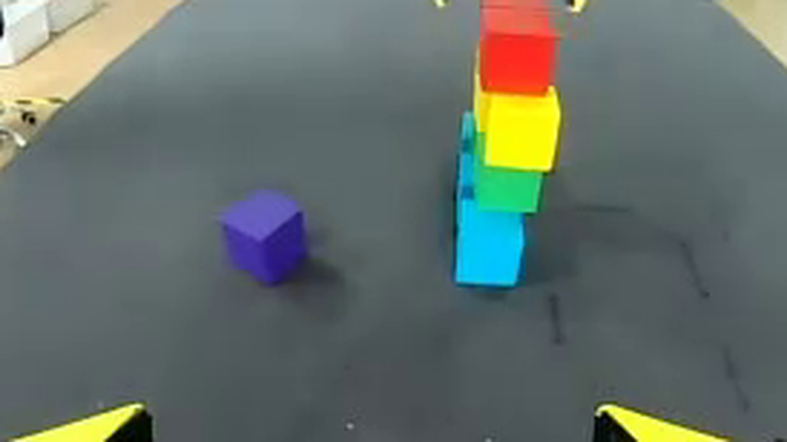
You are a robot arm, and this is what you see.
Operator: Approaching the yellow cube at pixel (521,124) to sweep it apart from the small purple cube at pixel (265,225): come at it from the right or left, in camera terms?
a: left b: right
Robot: a
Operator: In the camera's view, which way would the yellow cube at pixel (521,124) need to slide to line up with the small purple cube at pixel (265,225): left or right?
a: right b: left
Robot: b
